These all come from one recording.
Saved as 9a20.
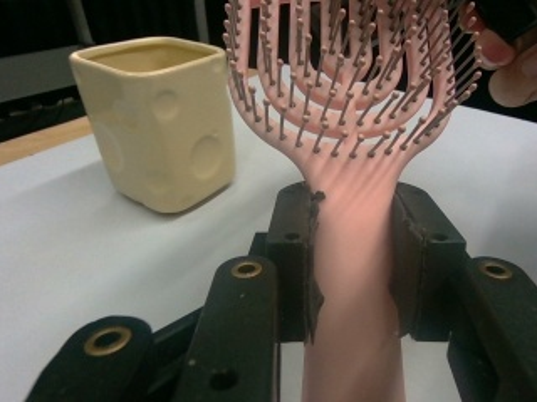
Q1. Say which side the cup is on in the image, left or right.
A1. Left

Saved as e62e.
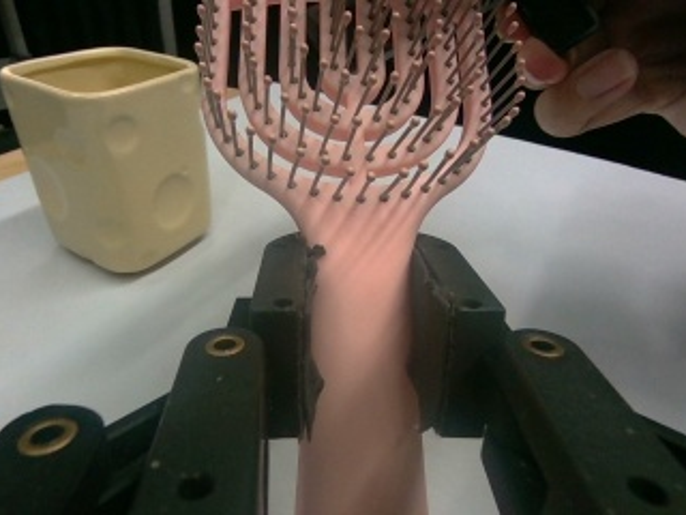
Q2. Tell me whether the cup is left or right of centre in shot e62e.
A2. Left

